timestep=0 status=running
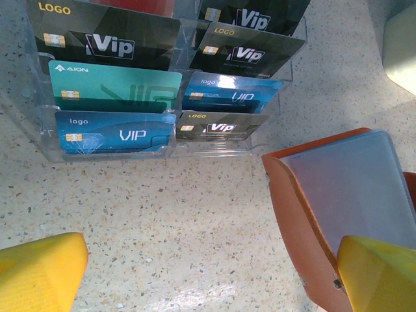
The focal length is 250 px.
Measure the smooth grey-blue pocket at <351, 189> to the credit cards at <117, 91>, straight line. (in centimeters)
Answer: 16.6cm.
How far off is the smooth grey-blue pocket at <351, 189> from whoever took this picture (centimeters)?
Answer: 14.6cm.
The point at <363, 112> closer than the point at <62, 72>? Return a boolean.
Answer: False
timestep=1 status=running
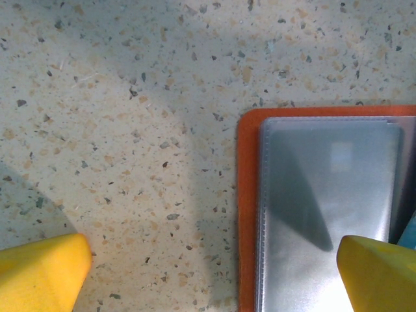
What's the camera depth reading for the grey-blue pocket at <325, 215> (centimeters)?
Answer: 10.2cm.
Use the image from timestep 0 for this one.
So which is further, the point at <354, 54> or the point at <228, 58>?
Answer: The point at <354, 54>.
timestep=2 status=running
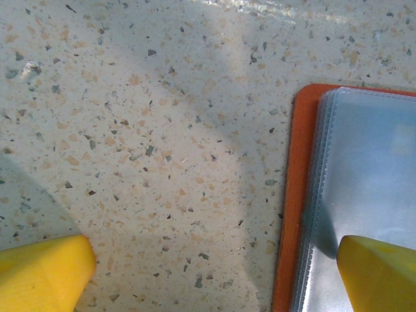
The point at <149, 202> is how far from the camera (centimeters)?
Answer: 9.3cm.
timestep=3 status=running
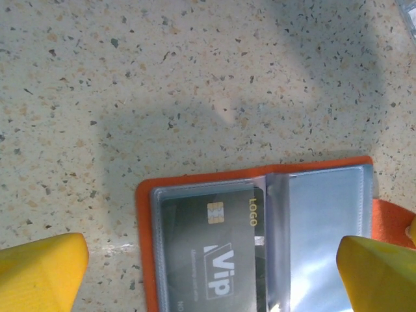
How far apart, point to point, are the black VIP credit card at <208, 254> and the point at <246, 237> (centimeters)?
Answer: 2.2cm.
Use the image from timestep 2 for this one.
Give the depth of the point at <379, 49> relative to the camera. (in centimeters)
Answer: 10.1cm.
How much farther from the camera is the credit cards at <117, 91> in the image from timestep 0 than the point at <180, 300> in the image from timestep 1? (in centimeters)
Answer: 8.1cm.
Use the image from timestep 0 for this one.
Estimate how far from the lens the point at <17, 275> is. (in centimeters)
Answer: 6.3cm.
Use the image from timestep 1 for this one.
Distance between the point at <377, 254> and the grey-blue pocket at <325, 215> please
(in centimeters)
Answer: 3.0cm.
